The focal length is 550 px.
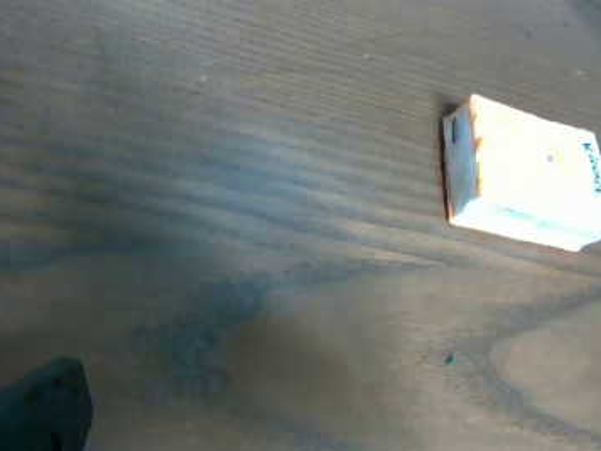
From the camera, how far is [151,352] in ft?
0.55

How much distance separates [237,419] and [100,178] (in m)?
0.09

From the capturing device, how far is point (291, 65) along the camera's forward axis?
0.23m

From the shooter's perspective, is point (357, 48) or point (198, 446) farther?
point (357, 48)

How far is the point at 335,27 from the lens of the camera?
0.24 metres

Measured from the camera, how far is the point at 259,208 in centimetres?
19.7

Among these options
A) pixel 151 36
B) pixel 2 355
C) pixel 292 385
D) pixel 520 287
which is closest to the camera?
pixel 2 355

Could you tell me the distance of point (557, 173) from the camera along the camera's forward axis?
0.738ft

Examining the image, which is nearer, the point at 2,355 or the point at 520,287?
the point at 2,355

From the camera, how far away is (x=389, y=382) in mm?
192

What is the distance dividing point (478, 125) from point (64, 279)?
16.0cm

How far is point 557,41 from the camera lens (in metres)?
0.30

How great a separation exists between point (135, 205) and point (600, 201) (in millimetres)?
187

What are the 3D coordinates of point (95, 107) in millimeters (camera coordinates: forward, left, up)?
(188, 68, 40)

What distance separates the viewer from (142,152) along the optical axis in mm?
189

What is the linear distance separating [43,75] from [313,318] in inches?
4.75

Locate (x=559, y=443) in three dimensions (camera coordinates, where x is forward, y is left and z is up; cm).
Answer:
(20.8, -10.1, -8.5)

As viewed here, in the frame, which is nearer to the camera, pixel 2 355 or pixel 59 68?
pixel 2 355

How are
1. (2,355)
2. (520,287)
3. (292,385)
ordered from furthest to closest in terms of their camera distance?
(520,287) → (292,385) → (2,355)

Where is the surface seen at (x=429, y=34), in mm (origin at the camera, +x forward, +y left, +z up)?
(262, -64, 94)

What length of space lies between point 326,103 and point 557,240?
0.12 meters

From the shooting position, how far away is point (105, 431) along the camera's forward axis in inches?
6.20

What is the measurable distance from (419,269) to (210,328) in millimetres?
84
